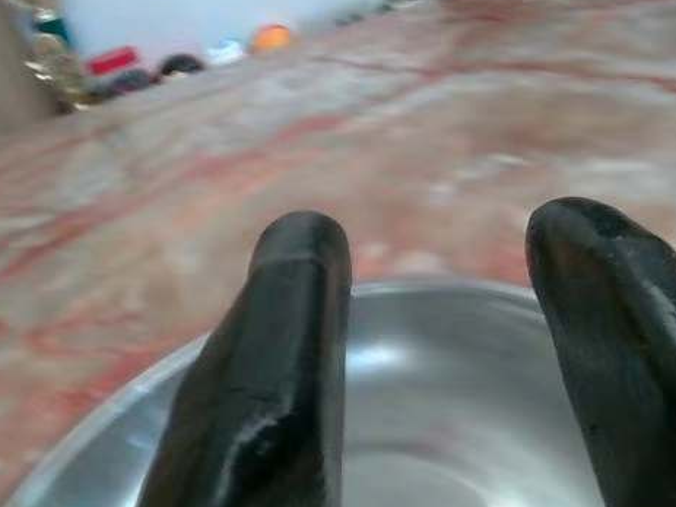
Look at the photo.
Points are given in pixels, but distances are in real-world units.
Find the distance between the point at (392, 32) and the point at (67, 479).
It comes to 71.2 centimeters.

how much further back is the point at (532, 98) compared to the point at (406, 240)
The gap is 12.3 centimeters.

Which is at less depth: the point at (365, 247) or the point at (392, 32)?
The point at (365, 247) is nearer.

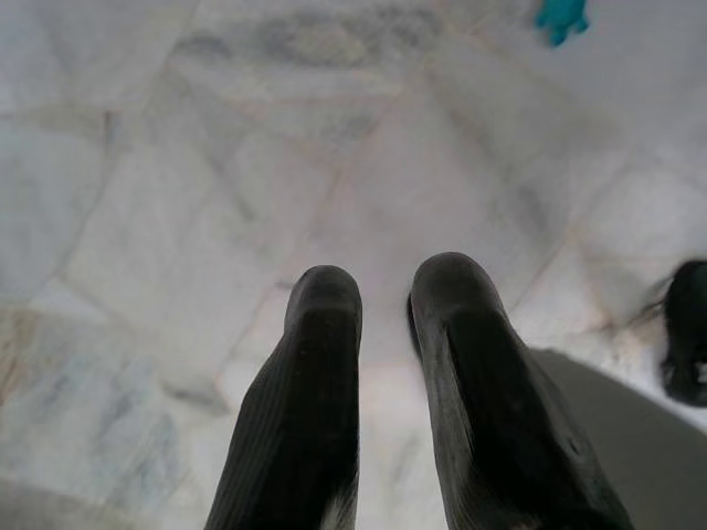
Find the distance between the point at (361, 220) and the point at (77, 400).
It comes to 55.8 centimeters.

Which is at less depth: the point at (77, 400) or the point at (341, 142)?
The point at (341, 142) is nearer.

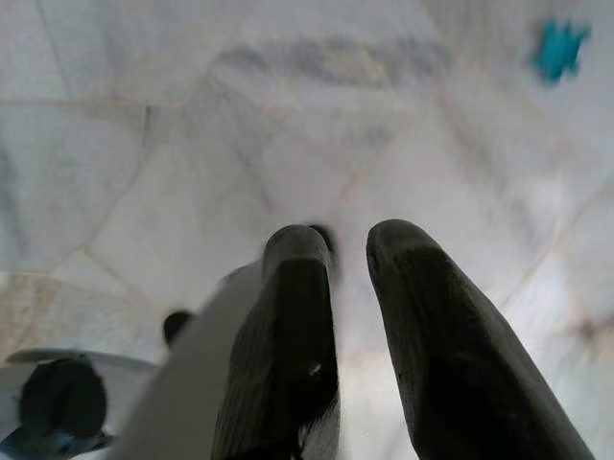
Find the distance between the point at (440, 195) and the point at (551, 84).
It comes to 23.2 centimeters.

